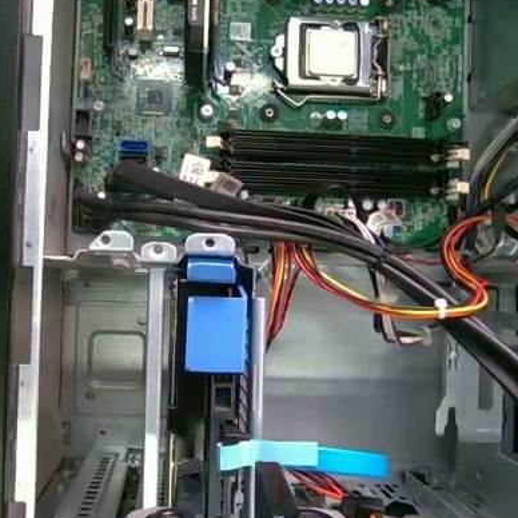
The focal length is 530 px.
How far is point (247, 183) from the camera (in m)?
0.320
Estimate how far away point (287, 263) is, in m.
0.272
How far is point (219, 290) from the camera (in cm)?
18.9
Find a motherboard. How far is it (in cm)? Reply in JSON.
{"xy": [286, 75], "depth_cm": 32.5}
